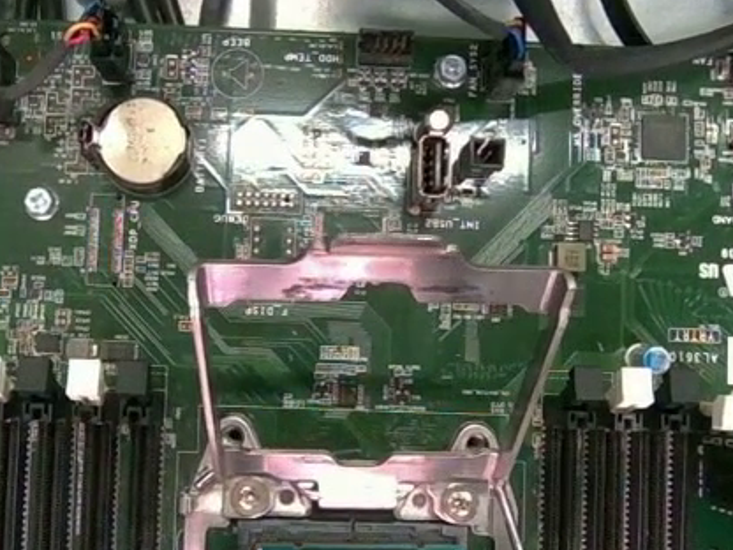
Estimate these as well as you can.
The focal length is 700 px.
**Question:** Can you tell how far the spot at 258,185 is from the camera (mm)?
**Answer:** I'd estimate 164 mm.

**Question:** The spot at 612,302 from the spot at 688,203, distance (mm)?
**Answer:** Somewhere around 30 mm.

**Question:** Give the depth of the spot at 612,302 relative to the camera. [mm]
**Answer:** About 169 mm.

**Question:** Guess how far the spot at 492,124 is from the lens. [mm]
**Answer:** That's 172 mm.

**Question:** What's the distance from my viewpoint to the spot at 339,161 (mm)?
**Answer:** That's 167 mm.

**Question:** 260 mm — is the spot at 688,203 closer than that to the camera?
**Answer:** yes

